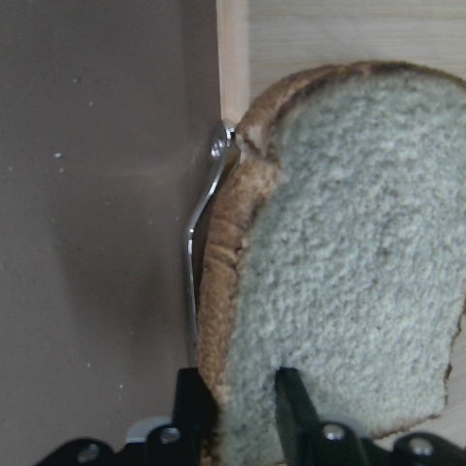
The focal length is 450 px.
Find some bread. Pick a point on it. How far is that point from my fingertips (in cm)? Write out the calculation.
Where the fingertips would meet: at (237, 395), depth ≈ 16.0 cm
Bread: at (351, 213), depth ≈ 13.7 cm
Ahead = object depth − fingertip depth = 13.7 − 16.0 = -2.3 cm
Right of the fingertips ≈ 3.3 cm
Down from the fingertips ≈ -6.4 cm
Total distance = √(ahead² + right² + down²) = √((-2.3)² + 3.3² + (-6.4)²) = 7.6 cm
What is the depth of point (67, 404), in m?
0.150
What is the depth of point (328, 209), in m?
0.134
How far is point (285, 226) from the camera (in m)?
0.130
